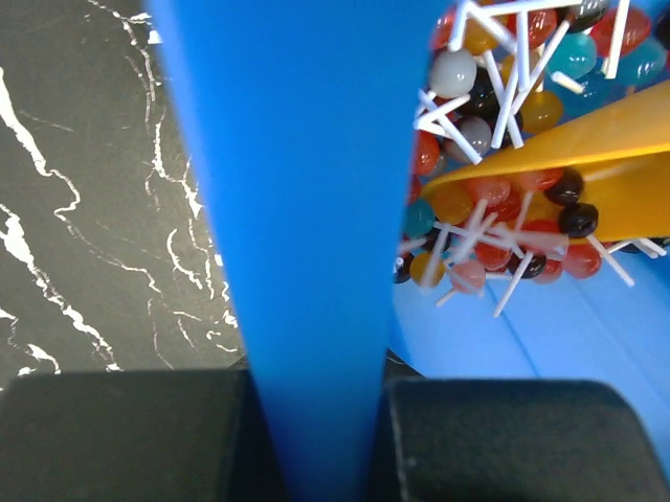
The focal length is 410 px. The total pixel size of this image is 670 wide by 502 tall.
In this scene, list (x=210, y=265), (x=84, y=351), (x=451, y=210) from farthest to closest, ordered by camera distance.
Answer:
(x=84, y=351), (x=210, y=265), (x=451, y=210)

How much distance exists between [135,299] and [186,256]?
0.149 ft

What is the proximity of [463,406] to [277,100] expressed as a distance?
2.5cm

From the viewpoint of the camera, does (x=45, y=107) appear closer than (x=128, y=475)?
No

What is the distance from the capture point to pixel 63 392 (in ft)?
0.101

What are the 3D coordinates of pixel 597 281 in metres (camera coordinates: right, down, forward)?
(0.106, 0.011, 0.164)

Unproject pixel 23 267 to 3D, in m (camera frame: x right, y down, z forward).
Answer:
(-0.179, 0.007, 0.231)

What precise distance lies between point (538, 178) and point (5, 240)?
26.7cm

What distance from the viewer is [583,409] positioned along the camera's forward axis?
28 mm

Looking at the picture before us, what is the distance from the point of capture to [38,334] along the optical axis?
0.830 feet

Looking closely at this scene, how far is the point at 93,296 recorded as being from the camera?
243mm

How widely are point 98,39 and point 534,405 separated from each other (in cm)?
22.3

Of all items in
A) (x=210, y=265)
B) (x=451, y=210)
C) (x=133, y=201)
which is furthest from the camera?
(x=210, y=265)

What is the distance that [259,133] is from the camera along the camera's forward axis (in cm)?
2.9

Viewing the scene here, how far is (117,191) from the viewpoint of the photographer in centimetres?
21.5

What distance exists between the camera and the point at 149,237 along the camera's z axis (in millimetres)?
228

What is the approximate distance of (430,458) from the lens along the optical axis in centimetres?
2.6

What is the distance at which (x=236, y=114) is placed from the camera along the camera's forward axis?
2.9 centimetres

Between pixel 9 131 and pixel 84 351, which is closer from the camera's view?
pixel 9 131

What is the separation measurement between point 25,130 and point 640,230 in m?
0.273

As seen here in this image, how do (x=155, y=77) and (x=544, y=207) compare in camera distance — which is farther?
(x=155, y=77)

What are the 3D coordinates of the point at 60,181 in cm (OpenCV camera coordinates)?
(-14.3, -3.8, 21.0)

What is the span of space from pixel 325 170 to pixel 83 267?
0.250 meters
